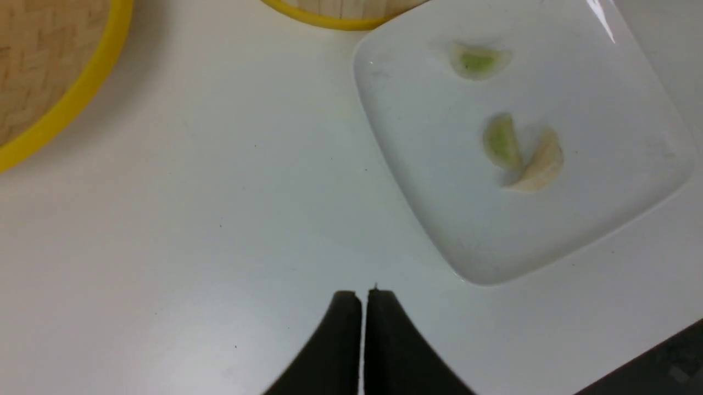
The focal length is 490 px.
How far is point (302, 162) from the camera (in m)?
0.407
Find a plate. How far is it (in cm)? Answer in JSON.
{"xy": [604, 181], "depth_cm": 41.8}
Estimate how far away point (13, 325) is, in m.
0.375
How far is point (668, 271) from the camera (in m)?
0.417
